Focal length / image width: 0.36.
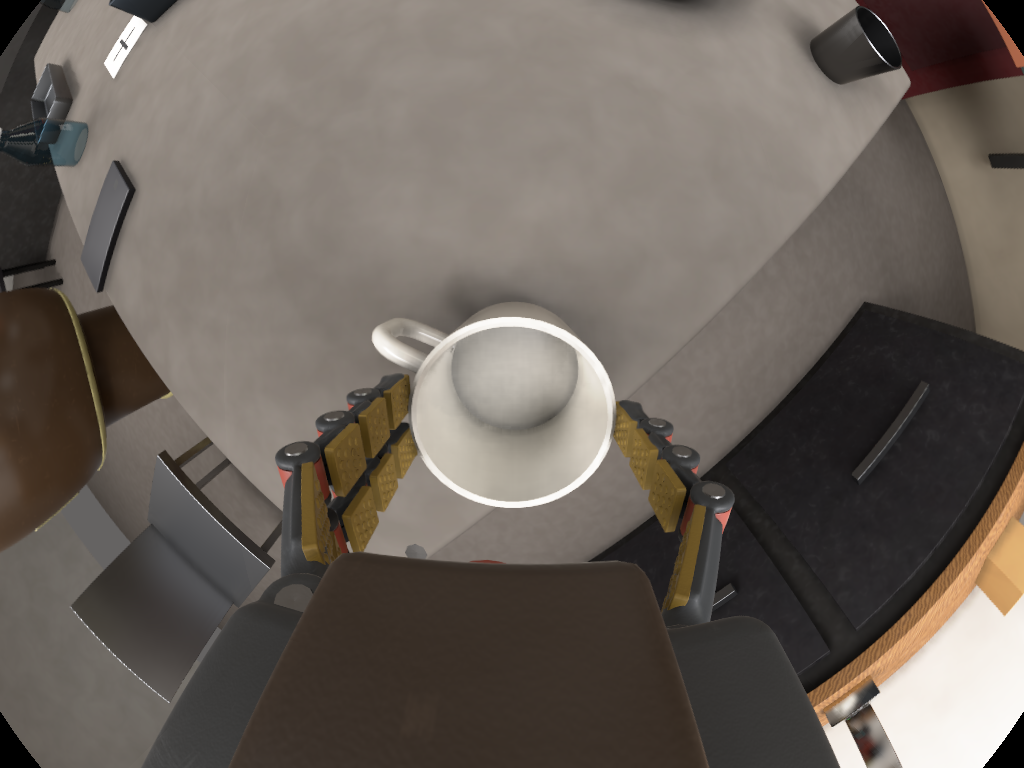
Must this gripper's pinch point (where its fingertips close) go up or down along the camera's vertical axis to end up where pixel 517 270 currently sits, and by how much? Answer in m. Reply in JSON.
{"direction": "up", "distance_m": 0.100}

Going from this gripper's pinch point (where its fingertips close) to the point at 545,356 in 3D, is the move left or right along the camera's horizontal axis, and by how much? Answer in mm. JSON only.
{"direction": "right", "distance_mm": 23}

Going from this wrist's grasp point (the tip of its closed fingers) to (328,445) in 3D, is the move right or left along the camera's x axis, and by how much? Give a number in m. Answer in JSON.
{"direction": "left", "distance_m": 0.057}

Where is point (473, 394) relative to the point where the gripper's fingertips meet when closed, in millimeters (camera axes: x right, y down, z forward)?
(-27, -13, 90)

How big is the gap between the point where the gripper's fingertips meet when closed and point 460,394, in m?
0.098

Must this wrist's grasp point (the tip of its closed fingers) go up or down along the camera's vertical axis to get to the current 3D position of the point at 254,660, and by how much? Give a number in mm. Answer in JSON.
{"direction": "down", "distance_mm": 18}

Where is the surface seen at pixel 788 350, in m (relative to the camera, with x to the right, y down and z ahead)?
(0.961, -0.116, 1.018)

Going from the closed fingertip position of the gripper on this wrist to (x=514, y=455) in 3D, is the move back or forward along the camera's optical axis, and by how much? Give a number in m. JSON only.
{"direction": "forward", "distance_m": 0.064}

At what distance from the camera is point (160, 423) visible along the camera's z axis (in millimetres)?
1176

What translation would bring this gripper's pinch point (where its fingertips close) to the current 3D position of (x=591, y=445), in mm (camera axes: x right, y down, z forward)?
(42, 12, 20)

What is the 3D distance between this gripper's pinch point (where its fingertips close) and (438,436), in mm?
53

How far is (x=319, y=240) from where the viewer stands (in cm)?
24.1

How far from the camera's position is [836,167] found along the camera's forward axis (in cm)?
20.1

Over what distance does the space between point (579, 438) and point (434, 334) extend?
10.9cm

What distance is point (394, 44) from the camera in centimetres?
18.8

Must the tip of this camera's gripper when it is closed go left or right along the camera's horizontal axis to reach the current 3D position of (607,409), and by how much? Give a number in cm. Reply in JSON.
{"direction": "right", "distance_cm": 4.5}

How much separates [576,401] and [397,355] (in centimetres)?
12.3

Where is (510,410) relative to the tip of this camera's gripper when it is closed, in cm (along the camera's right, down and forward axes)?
(-0.1, -0.2, 9.3)

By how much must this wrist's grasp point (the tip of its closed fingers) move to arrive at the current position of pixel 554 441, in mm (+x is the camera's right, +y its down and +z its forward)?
(27, 16, 64)

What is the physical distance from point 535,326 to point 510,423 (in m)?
0.121
